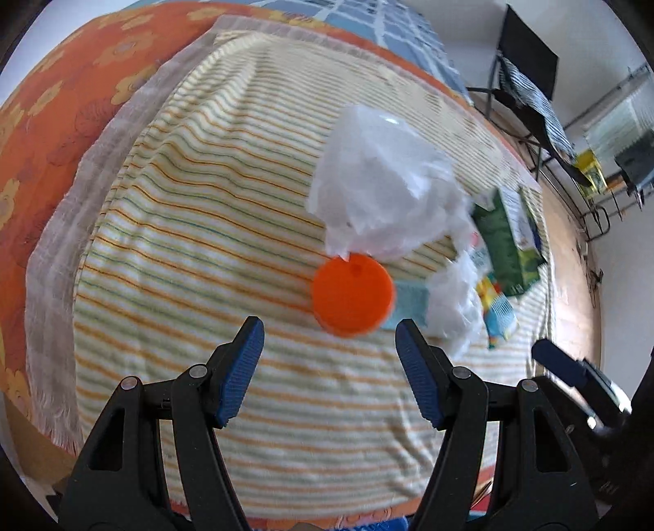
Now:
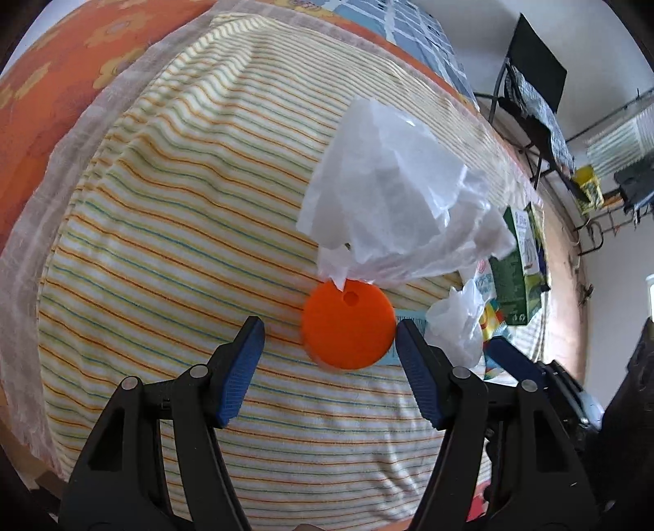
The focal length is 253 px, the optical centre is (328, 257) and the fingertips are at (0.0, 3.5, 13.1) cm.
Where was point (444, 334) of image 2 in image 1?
[442, 302]
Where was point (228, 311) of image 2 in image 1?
[253, 284]
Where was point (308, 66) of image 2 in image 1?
[306, 76]
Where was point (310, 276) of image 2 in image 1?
[319, 253]
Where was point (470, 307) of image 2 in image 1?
[465, 274]
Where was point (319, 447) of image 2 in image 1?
[336, 410]
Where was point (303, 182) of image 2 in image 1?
[308, 176]
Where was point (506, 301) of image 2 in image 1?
[503, 274]
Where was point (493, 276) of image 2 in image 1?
[488, 251]
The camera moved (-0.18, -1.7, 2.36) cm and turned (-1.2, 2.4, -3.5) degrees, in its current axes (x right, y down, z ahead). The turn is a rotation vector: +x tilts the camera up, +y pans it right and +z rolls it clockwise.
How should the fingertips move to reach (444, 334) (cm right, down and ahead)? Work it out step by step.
Match in image 1: (442, 302)
Lens distortion: too large to triangulate
Estimated depth ≈ 13.9 cm
Right of the camera ≈ 7.2 cm
Down from the camera ≈ 4.8 cm
From the fingertips = (right, down, depth) - fingertips = (7.2, 4.8, 13.9) - (0.0, 3.5, 13.1) = (7.2, 1.3, 0.8) cm
If I closed now, would that point be between the fingertips? no
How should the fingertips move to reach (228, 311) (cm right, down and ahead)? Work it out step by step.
Match in image 1: (253, 284)
Lens distortion: too large to triangulate
Estimated depth ≈ 11.4 cm
Right of the camera ≈ -4.9 cm
Down from the camera ≈ 2.6 cm
From the fingertips = (right, down, depth) - fingertips = (-4.9, 2.6, 11.4) - (0.0, 3.5, 13.1) = (-4.9, -0.9, -1.7) cm
If I closed now, would that point be between the fingertips? maybe
